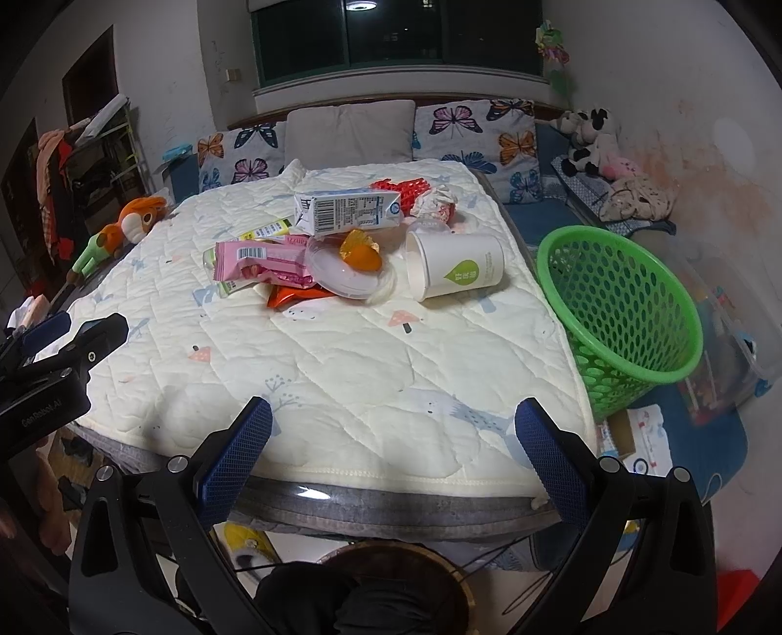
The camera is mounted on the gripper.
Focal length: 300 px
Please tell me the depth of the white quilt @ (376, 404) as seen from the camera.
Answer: About 8.6 inches from the camera.
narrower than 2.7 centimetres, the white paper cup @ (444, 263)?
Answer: no
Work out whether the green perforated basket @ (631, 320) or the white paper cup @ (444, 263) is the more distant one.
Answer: That would be the green perforated basket.
